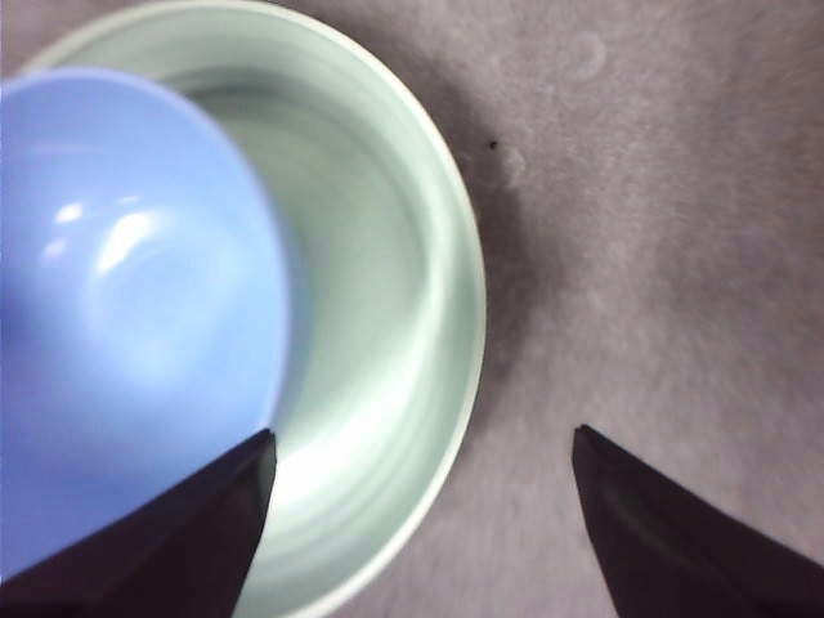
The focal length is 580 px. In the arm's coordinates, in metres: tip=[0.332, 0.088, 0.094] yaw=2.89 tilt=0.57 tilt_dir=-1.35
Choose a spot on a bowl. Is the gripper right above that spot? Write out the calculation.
Bowl: at (116, 296)
Going straight down, the gripper lands at: (465, 431)
Gap right in the image ≈ -0.134 m
Gap up in the image ≈ 0.044 m
Image right, in the arm's axes = (cos(yaw), sin(yaw)) = (cos(2.89), sin(2.89)) = (-0.969, 0.249)
Image up, in the arm's axes = (-sin(yaw), cos(yaw)) = (-0.249, -0.969)
Move = gap right × image right + gap up × image up = -0.134 × (-0.969, 0.249) + 0.044 × (-0.249, -0.969) = (0.119, -0.076) m
Goal = tip + move = (0.332, 0.088) + (0.119, -0.076) = (0.451, 0.012) m
Length of the move = √(0.119² + (-0.076)²) = 0.141 m
Lined up (within 0.02 m)? 0.141 ≥ 0.02, so no
